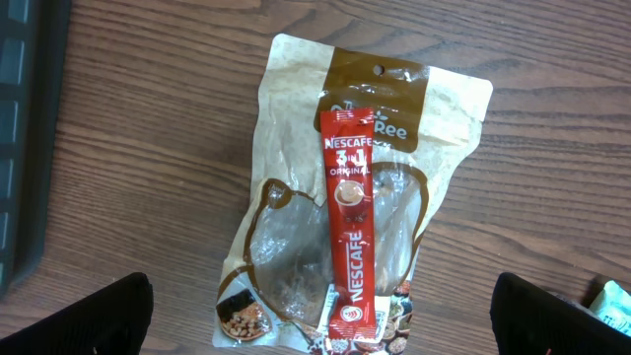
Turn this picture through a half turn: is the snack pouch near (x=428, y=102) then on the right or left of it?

left

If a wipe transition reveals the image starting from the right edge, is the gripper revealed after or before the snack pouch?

after

